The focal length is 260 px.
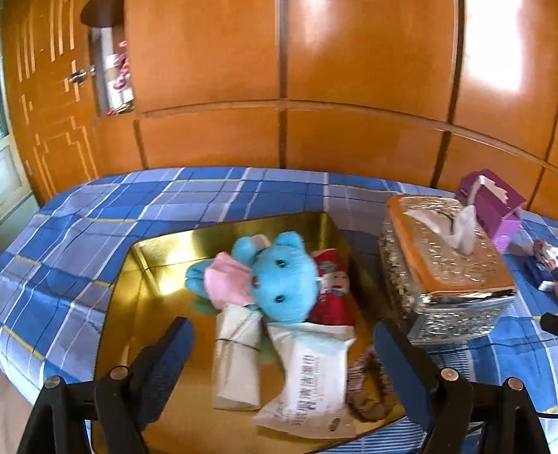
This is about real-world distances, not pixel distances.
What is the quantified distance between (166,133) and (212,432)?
2.096ft

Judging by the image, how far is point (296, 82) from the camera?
0.489m

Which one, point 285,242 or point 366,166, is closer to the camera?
point 285,242

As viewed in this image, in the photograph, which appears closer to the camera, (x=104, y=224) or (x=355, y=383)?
(x=355, y=383)

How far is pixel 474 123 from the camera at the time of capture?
1.482ft

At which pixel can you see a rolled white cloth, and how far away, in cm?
(237, 358), 20.4 cm

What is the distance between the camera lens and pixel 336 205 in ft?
1.514

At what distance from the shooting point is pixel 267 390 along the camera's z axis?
20.8 centimetres

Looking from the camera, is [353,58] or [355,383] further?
[353,58]

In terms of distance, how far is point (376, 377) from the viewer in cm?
20.3

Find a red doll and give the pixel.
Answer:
(330, 291)

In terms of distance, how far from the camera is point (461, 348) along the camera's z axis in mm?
217

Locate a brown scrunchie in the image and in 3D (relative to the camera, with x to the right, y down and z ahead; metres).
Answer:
(366, 386), at (0.082, 0.147, 0.198)

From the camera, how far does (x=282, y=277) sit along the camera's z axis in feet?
0.734

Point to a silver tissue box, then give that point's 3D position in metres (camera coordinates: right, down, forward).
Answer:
[441,273], at (0.142, 0.038, 0.191)

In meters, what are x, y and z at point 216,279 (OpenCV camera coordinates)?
(-0.063, 0.052, 0.254)

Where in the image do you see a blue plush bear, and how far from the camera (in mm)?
[282,278], 223 mm

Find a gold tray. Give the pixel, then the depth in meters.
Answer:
(125, 302), 0.261 meters

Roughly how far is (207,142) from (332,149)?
30.0 centimetres

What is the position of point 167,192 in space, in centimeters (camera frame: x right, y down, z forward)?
(-24.2, -7.7, 52.3)

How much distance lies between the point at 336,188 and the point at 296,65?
279 mm

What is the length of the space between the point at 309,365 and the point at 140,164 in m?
0.693

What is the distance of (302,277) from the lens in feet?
0.750
